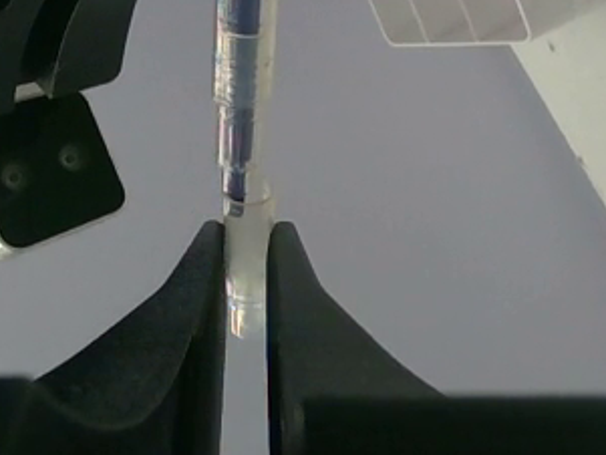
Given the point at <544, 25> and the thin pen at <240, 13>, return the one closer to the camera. The nearer one is the thin pen at <240, 13>.
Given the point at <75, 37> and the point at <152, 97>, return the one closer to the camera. The nearer one is the point at <75, 37>.
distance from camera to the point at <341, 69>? It's roughly 866 millimetres from the lens.
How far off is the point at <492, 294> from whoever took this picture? The depth is 770 millimetres.
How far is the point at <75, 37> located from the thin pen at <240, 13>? 79 millimetres
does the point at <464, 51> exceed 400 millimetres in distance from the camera yes
